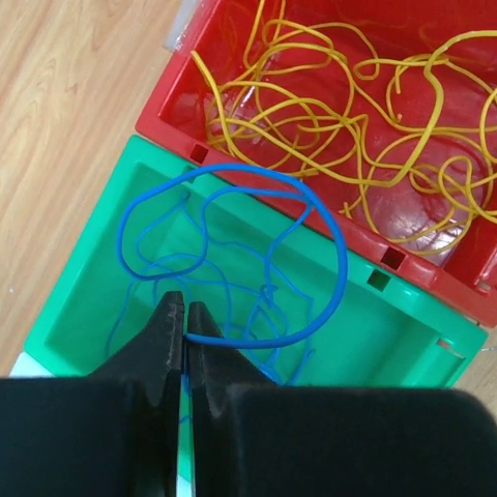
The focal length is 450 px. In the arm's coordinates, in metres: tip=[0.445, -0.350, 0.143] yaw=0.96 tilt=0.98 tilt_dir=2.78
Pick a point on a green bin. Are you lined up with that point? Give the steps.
Green bin: pixel (75, 281)
Where the gripper would land if lowered straight down: (259, 297)
Gap right in the picture ≈ -0.073 m
Gap up in the picture ≈ 0.008 m
Picture right, in the arm's axes = (cos(yaw), sin(yaw)) = (cos(0.96), sin(0.96)) = (0.574, 0.819)
Picture up, in the arm's axes = (-sin(yaw), cos(yaw)) = (-0.819, 0.574)
Move = gap right * picture right + gap up * picture up = -0.073 * (0.574, 0.819) + 0.008 * (-0.819, 0.574) = (-0.048, -0.055) m
Target = tip + move = (0.445, -0.350) + (-0.048, -0.055) = (0.397, -0.405) m
Distance to move = sqrt((-0.048)^2 + (-0.055)^2) = 0.073 m
Lined up (within 0.02 m)? 0.073 >= 0.02, so no
